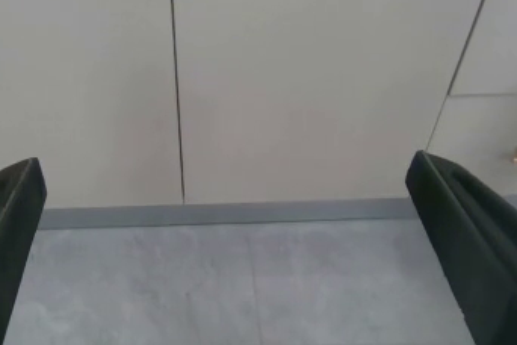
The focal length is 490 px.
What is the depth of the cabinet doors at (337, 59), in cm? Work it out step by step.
Physical size ≈ 42.6 cm
Edges: (177, 59), (460, 59)
Size in pixels = 460 - 177 = 283 px
Distance = focal length * physical size / size in pixels = 490 * 42.6 / 283 = 73.8 cm
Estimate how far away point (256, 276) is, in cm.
95.2
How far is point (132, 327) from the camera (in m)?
0.877
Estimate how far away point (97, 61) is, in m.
0.719
